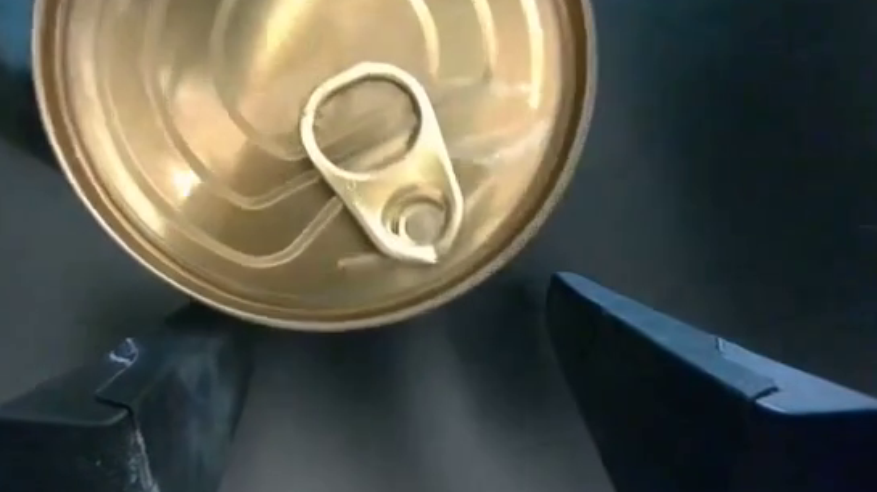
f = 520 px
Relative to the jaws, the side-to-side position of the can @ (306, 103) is 0.021 meters to the left.
